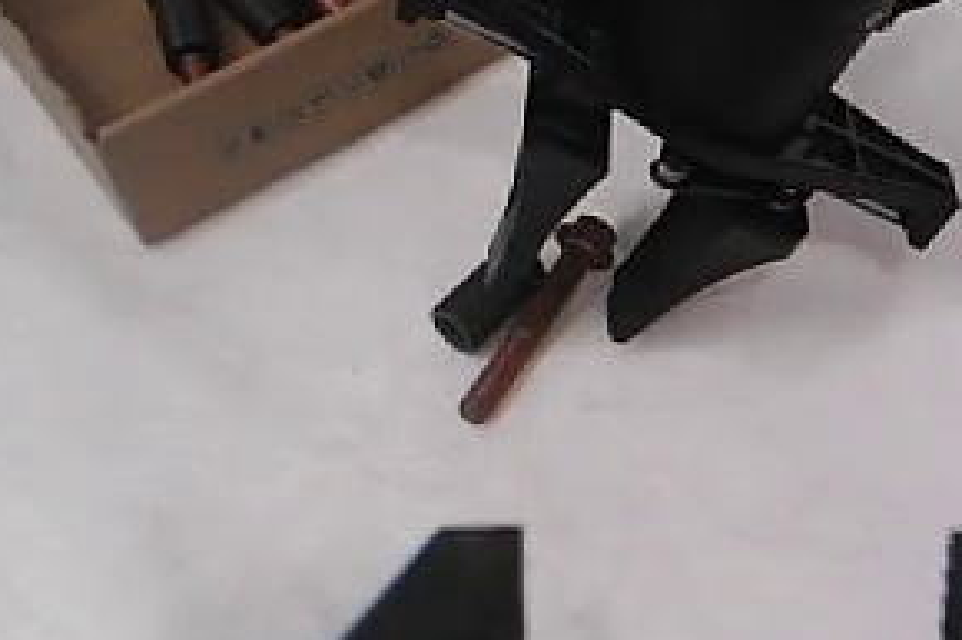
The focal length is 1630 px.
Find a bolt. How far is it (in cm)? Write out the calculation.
Pixel: (585, 243)
Opposite edges: (462, 409), (605, 222)
Apparent size = √((605 − 462)² + (409 − 222)²) = 235 px
Real size ≈ 7.0 cm
Depth = focal length × real size ÷ apparent size = 1630 × 7.0 ÷ 235 = 48.6 cm
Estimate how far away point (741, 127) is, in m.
0.398
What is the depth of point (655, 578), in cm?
43.3
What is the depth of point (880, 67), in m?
0.539
